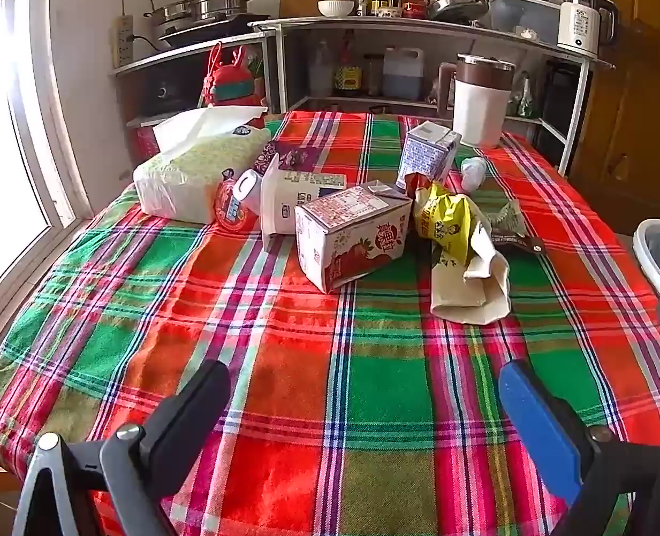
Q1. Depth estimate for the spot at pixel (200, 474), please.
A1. 12.7 centimetres

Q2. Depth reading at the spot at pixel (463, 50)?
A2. 108.6 centimetres

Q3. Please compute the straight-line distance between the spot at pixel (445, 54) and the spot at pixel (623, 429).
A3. 144.0 centimetres

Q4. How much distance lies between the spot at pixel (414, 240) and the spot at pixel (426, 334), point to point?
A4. 9.4 centimetres

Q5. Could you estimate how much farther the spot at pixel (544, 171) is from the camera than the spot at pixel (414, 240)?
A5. 10.8 centimetres

